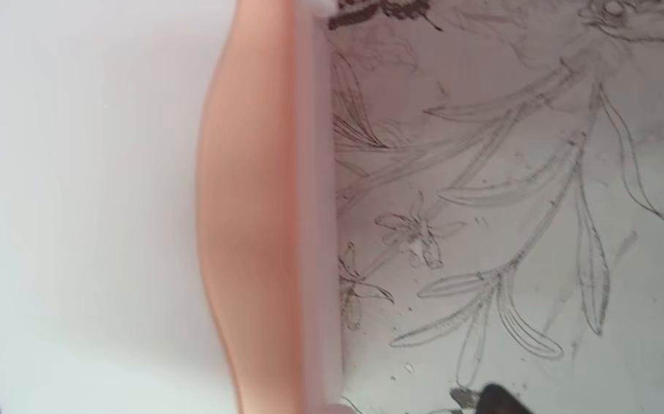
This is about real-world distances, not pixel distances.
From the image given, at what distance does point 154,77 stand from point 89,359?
0.089 metres

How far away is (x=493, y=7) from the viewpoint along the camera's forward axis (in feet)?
0.989

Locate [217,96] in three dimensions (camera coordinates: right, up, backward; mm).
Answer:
(-38, 34, -155)

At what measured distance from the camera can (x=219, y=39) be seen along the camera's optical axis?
155 millimetres

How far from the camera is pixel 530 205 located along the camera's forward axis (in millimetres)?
295

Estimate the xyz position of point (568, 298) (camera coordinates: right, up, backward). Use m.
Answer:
(0.115, -0.041, -0.291)

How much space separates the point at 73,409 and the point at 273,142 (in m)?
0.102

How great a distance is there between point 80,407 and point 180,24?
4.75 inches

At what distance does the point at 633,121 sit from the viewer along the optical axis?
11.51 inches

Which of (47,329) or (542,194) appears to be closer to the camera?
(47,329)

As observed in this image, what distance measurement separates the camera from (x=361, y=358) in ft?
0.978

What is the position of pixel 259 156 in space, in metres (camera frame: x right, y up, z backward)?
(-0.023, 0.015, -0.152)

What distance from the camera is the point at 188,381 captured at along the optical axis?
0.493 ft

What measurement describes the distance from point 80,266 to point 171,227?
3.5cm

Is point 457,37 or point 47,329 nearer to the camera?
point 47,329

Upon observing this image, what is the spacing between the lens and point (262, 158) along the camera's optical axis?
15.2 cm

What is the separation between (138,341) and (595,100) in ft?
0.856

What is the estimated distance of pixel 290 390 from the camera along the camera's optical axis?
0.149 meters

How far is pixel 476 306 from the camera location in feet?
0.966

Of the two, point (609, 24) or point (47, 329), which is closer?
point (47, 329)

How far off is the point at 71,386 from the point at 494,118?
0.807ft
